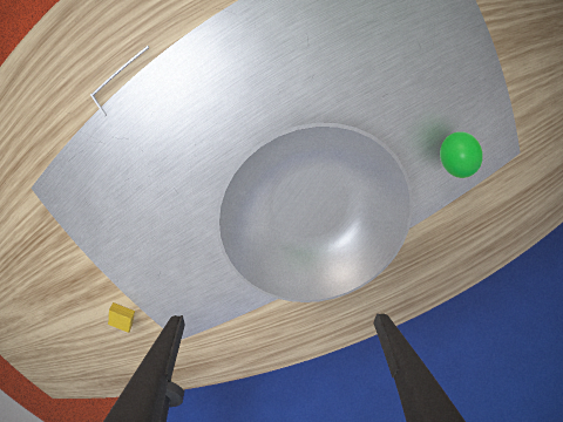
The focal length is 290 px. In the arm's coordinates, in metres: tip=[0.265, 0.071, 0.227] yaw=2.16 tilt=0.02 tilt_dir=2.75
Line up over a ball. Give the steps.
Ball: pixel (461, 155)
Where the gripper would land: (269, 196)
Gap right in the image ≈ 0.177 m
Gap up in the image ≈ 0.057 m
Image right, in the arm's axes = (cos(yaw), sin(yaw)) = (cos(2.16), sin(2.16)) = (-0.556, 0.831)
Image up, in the arm's axes = (-sin(yaw), cos(yaw)) = (-0.831, -0.556)
Move = gap right · image right + gap up · image up = 0.177 · (-0.556, 0.831) + 0.057 · (-0.831, -0.556) = (-0.146, 0.115) m
New position = tip + move = (0.265, 0.071) + (-0.146, 0.115) = (0.119, 0.186) m
Length of the move = √((-0.146)² + 0.115²) = 0.186 m
Lined up before the move (within 0.02 m)? 0.186 ≥ 0.02, so no
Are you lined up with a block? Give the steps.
Block: pixel (121, 317)
Where the gripper would land: (269, 196)
Gap right in the image ≈ -0.193 m
Gap up in the image ≈ -0.167 m
Image right, in the arm's axes = (cos(yaw), sin(yaw)) = (cos(2.16), sin(2.16)) = (-0.556, 0.831)
Image up, in the arm's axes = (-sin(yaw), cos(yaw)) = (-0.831, -0.556)
Move = gap right · image right + gap up · image up = -0.193 · (-0.556, 0.831) + (-0.167) · (-0.831, -0.556) = (0.246, -0.068) m
New position = tip + move = (0.265, 0.071) + (0.246, -0.068) = (0.511, 0.003) m
Length of the move = √(0.246² + (-0.068)²) = 0.255 m
Lined up (within 0.02 m)? 0.255 ≥ 0.02, so no
